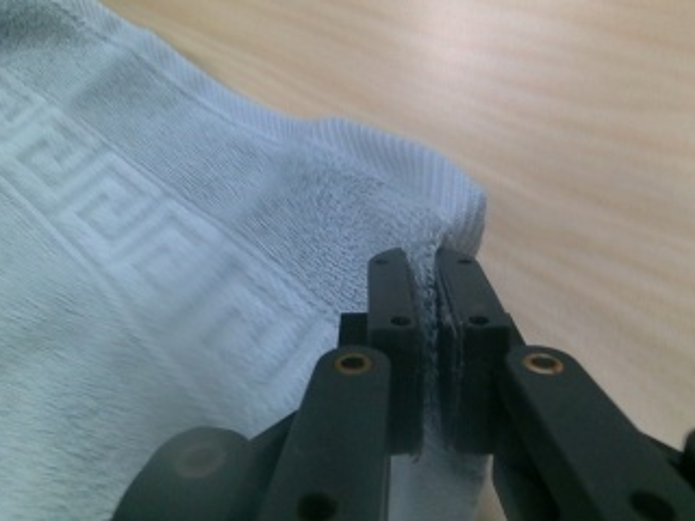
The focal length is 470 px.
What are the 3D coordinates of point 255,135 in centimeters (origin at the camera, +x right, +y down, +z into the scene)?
(-3.4, -4.7, 18.1)

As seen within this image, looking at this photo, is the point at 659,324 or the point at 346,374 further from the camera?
the point at 659,324

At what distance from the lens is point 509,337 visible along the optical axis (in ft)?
0.244

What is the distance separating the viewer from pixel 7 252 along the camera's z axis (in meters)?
0.180

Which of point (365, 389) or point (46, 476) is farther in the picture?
point (46, 476)

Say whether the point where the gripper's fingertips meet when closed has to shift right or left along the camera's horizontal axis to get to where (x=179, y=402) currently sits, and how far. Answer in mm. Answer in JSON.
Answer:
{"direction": "left", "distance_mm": 58}

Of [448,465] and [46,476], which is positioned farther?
[46,476]

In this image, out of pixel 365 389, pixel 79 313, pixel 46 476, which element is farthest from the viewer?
pixel 79 313

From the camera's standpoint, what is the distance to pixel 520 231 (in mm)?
148

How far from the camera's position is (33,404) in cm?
13.4

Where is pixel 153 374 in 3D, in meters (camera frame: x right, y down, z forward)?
(-0.052, 0.031, 0.130)

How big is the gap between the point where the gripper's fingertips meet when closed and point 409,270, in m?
0.017

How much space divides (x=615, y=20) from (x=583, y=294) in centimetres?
13.4

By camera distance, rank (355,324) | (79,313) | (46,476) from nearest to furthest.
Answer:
(355,324) → (46,476) → (79,313)

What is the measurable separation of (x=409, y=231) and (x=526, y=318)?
0.046 metres

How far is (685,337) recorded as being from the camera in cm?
12.0

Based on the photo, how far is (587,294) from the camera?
13.2 centimetres

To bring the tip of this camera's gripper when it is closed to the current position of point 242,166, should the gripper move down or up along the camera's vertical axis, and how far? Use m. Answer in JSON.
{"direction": "up", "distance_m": 0.043}

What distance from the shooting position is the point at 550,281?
0.137 m

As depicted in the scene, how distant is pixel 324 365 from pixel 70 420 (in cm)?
9.3

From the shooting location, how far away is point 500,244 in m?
0.147

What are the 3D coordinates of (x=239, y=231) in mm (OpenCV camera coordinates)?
(-35, -10, 159)

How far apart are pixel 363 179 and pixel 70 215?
4.59 inches

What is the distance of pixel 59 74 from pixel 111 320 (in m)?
0.139

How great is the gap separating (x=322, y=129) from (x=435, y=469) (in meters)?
0.119

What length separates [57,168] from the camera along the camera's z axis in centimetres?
19.7

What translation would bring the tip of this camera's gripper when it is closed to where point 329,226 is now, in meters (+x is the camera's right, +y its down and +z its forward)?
(-0.021, -0.018, 0.028)
